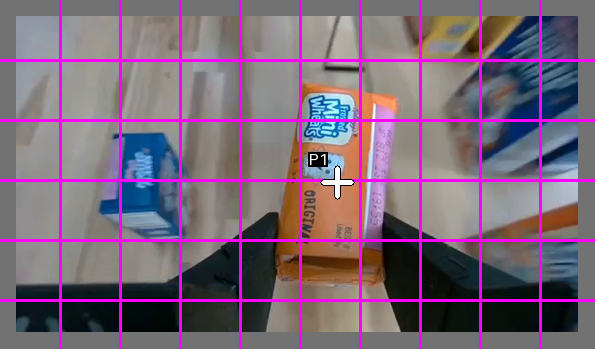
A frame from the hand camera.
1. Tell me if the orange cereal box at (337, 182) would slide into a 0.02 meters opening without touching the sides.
No.
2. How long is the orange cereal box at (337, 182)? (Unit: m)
0.072 meters.
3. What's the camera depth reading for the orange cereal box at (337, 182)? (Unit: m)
0.096 meters.
